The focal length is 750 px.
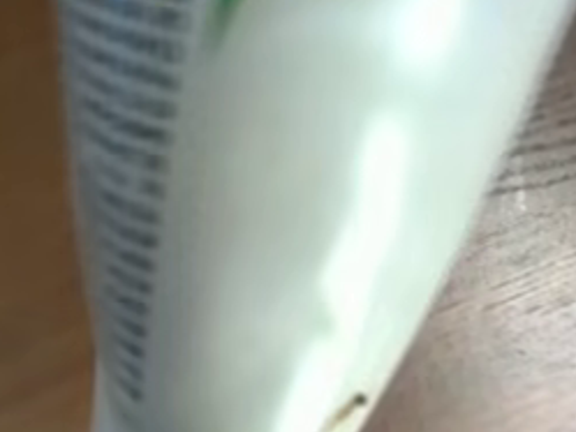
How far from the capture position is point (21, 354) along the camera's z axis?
23.8 centimetres

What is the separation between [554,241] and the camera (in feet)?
0.845

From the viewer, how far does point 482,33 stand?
0.730 ft

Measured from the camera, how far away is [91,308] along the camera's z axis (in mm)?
236

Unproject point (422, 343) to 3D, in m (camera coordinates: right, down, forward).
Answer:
(0.045, 0.044, 0.263)

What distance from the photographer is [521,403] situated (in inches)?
11.07

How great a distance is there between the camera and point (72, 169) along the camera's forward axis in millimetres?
218

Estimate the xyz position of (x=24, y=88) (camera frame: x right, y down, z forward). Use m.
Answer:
(-0.075, -0.036, 0.209)

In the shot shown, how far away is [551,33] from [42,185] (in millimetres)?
155

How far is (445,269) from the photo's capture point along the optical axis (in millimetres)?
252

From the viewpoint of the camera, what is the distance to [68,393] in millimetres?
246

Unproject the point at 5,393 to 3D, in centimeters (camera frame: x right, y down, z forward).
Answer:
(-9.6, 6.0, 24.2)

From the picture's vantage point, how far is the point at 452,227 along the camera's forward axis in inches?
9.73
